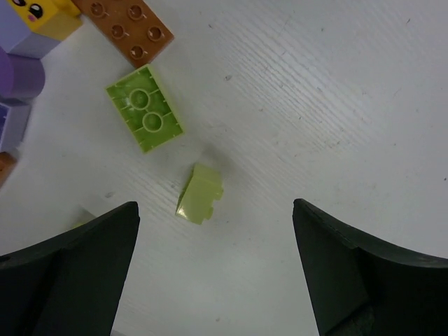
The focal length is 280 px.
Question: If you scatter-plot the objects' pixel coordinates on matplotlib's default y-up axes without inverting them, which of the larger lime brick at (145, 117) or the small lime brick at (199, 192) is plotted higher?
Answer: the small lime brick

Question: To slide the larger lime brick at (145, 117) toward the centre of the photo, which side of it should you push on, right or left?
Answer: left

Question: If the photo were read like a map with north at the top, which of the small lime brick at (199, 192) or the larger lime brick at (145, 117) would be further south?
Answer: the small lime brick

